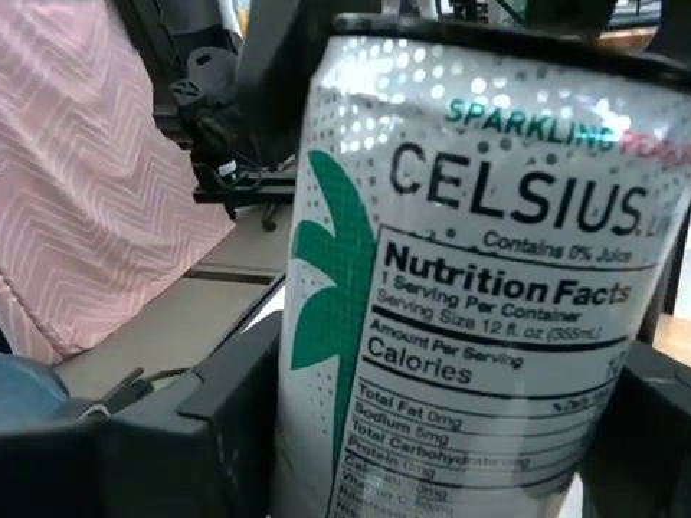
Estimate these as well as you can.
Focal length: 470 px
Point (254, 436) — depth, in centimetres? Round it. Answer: 8 centimetres
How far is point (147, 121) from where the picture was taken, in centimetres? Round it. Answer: 220 centimetres
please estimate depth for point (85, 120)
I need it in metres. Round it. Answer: 1.99 metres
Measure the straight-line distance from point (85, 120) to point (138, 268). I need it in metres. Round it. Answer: 0.67 metres
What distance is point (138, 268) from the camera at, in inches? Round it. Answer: 86 inches
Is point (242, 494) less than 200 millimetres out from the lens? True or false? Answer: True
